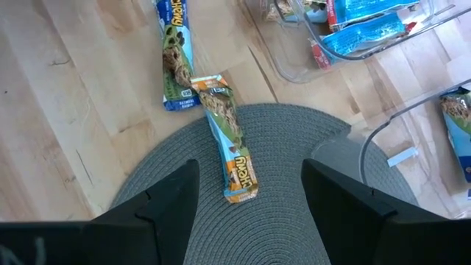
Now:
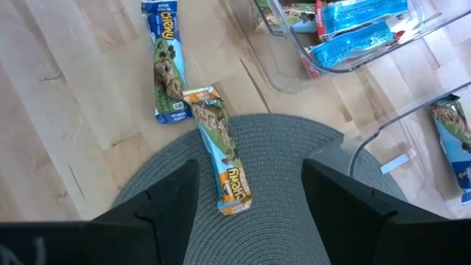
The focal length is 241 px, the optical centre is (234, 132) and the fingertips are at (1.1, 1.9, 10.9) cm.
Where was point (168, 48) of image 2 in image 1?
[177, 35]
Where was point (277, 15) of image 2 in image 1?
[292, 1]
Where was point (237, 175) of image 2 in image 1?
[244, 163]
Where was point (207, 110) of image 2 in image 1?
[216, 98]
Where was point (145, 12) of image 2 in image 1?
out of view
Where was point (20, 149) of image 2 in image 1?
[28, 131]
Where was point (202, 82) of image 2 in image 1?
[210, 70]
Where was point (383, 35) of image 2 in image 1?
[394, 27]
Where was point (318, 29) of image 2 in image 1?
[329, 19]
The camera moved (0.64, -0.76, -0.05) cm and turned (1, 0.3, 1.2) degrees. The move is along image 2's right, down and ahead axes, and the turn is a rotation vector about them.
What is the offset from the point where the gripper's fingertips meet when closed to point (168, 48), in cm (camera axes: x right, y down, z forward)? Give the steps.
Same point in image 1: (177, 35)
Lens distortion: small
With the camera's turn undone = (177, 35) rotated by (-1, -0.3, -1.2) degrees = (174, 41)
Parallax in y = 41 - 48 = -7 px, too small to triangulate
Depth: about 24.9 cm
Right of the camera = (x - centre x) * depth / focal length = (168 - 234) * 24.9 / 241 = -6.8 cm
Down from the camera = (y - centre y) * depth / focal length = (48 - 132) * 24.9 / 241 = -8.7 cm
From the fingertips = (right, down, depth) - fingertips = (-6.8, -8.7, 24.9) - (1.1, 1.9, 10.9) = (-7.9, -10.6, 14.0) cm
Between the fingers? no
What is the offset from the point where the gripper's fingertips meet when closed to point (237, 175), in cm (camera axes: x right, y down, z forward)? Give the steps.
Same point in image 1: (244, 163)
Lens distortion: small
With the camera's turn undone = (244, 163) rotated by (-1, -0.3, -1.2) degrees = (243, 167)
Parallax in y = 167 - 175 = -8 px, too small to triangulate
Depth: about 24.2 cm
Right of the camera = (x - centre x) * depth / focal length = (237 - 234) * 24.2 / 241 = 0.3 cm
Down from the camera = (y - centre y) * depth / focal length = (175 - 132) * 24.2 / 241 = 4.3 cm
From the fingertips = (right, down, depth) - fingertips = (0.3, 4.3, 24.2) - (1.1, 1.9, 10.9) = (-0.8, 2.4, 13.3) cm
Between the fingers? no
